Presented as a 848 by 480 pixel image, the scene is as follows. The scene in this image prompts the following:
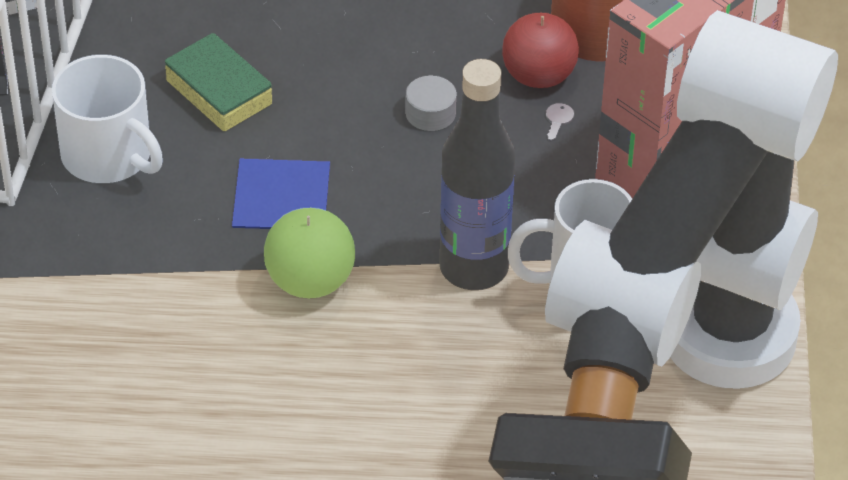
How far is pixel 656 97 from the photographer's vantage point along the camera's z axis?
215.7 cm

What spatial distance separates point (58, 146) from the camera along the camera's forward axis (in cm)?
233.5

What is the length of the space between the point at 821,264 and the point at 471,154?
1.037 metres

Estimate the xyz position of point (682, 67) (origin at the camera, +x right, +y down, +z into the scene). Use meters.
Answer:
(0.211, -0.141, 2.145)

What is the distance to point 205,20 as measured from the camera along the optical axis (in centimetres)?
244.4

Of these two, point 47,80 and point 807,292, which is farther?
point 807,292

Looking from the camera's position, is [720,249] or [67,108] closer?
[720,249]

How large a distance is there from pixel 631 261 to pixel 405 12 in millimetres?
567

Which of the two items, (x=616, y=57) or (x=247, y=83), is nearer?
(x=616, y=57)

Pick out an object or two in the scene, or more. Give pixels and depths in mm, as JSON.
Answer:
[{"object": "sponge", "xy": [218, 81], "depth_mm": 2353}, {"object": "tile", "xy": [277, 190], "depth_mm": 2299}]

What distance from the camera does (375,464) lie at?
210.8 centimetres

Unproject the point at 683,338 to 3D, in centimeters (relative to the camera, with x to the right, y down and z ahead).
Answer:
(21.3, 8.1, 215.3)

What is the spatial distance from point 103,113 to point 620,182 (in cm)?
46.9

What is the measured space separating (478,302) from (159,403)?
11.20 inches

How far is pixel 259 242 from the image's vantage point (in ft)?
7.424

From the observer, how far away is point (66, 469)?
2.101m

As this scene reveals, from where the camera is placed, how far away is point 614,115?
7.268 ft

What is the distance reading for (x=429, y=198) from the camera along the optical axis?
229.9 centimetres
